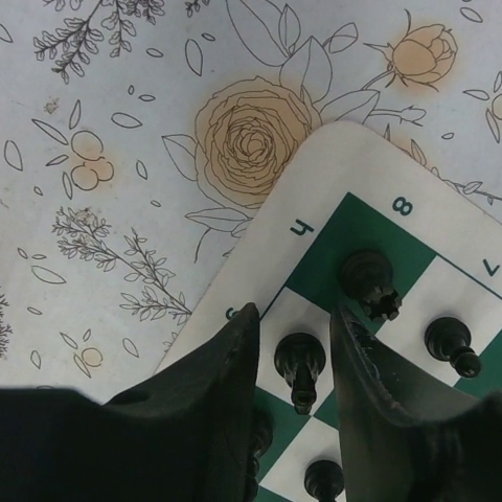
**Which of these is nearer to the robot's fingertips: the board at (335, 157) or the black pawn?**
Of the board and the black pawn, the one with less distance to the fingertips is the black pawn.

**Must the jaws be moved left so they line up with the black rook? Yes or no?**
no

